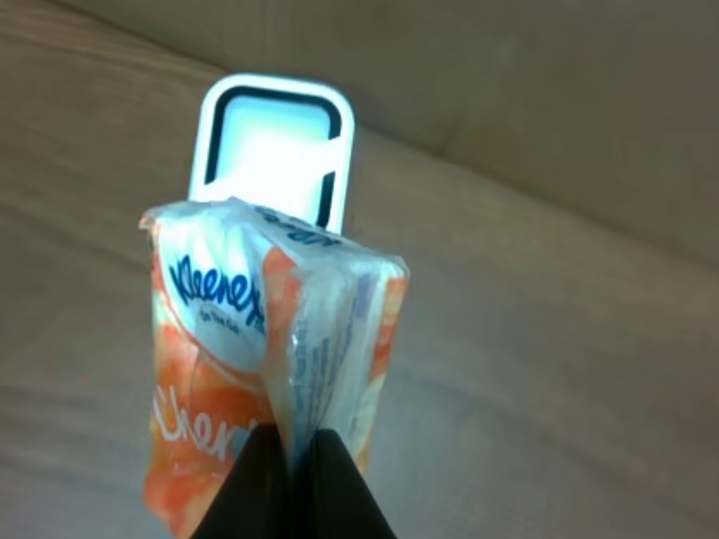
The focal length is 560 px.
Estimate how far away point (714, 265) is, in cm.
39.4
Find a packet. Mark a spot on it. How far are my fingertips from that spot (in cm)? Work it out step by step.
Where the fingertips would meet: at (301, 457), depth ≈ 9.5 cm
Packet: at (279, 298), depth ≈ 8.9 cm
Forward = object depth − fingertip depth = 8.9 − 9.5 = -0.6 cm
Right of the fingertips ≈ -0.4 cm
Down from the fingertips ≈ -2.8 cm
Straight-line distance = √(forward² + right² + down²) = √((-0.6)² + (-0.4)² + (-2.8)²) = 2.9 cm
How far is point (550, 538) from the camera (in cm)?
32.8
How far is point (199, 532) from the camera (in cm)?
6.0
